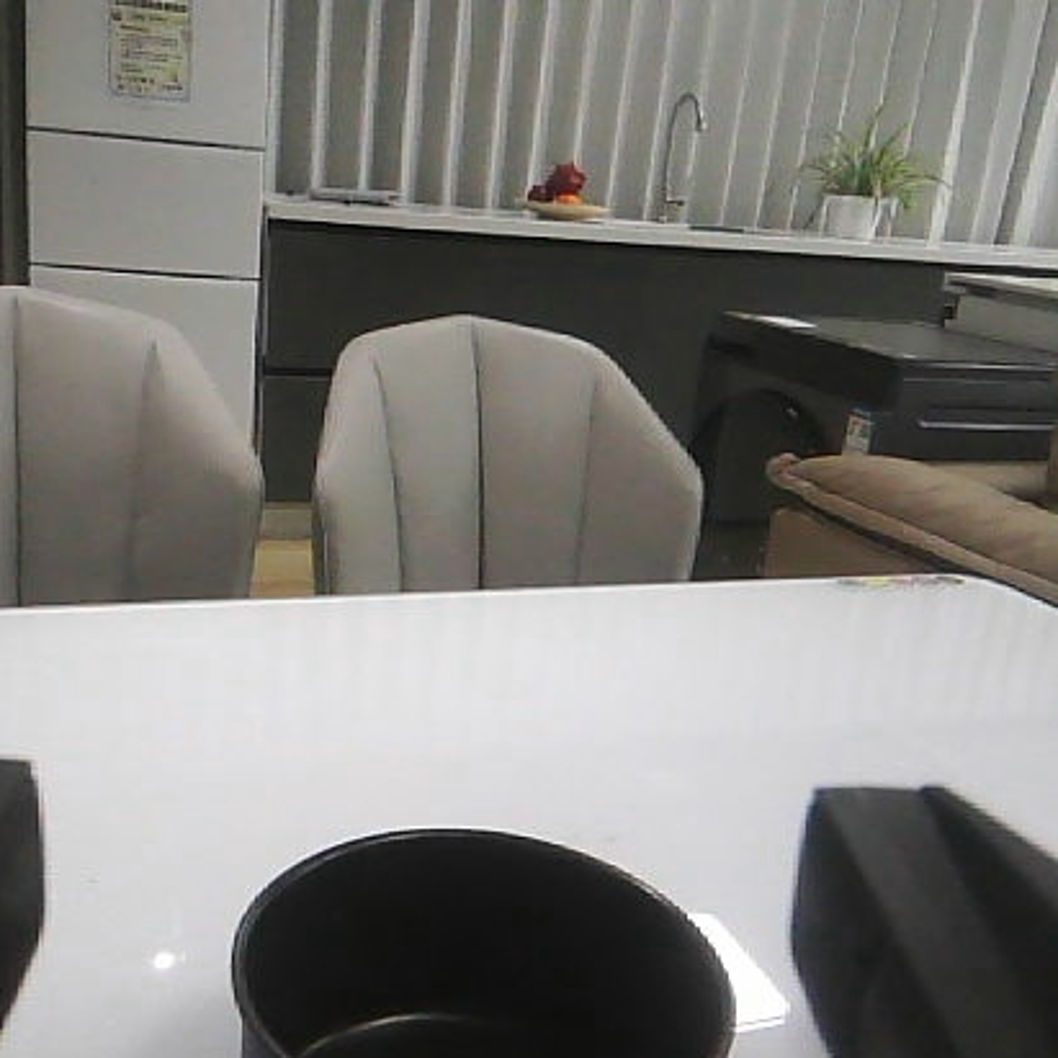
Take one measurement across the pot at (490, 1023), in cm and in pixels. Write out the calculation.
True size ~ 15.3 cm
Edge pixels: (243, 1032), (729, 1032)
Size in pixels = 729 - 243 = 486 px
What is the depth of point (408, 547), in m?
1.482
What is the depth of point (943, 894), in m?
0.090
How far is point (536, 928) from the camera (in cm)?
50.2
